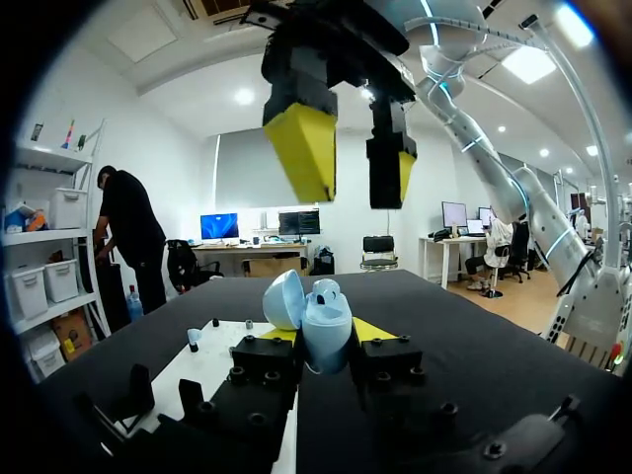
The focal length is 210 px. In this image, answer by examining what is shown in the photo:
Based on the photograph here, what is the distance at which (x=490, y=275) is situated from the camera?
2.066 metres

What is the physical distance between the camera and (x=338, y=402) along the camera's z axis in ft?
0.483

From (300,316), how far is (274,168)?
2.993 metres

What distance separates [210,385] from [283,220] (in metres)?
2.575

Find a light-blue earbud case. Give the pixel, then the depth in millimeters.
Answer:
(314, 317), 95 millimeters

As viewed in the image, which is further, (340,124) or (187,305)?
(340,124)

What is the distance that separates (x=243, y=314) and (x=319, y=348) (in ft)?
1.029

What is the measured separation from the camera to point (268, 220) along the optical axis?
285.1 cm

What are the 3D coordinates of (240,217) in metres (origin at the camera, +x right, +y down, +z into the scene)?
(-1.233, -0.338, 2.814)

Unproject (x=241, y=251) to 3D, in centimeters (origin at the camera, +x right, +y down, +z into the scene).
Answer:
(-94.5, 11.4, 219.5)

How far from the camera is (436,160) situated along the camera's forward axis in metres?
2.661

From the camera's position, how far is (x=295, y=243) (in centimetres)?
242.6

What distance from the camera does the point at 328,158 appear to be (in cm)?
7.3

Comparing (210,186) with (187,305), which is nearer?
(187,305)

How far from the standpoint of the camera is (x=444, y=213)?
2402 millimetres

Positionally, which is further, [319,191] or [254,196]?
[254,196]

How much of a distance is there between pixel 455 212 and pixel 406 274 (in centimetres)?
243.8

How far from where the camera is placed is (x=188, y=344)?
0.740 ft
